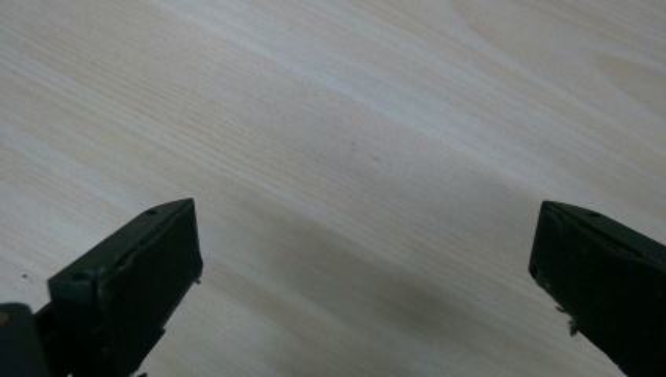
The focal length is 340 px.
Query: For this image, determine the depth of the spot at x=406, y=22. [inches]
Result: Roughly 5.9 inches from the viewpoint.
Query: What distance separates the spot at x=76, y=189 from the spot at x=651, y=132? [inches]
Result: It comes to 9.3 inches.
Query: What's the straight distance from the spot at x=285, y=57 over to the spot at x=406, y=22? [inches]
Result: The distance is about 2.2 inches.
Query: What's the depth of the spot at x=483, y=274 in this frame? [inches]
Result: Estimated at 5.1 inches.
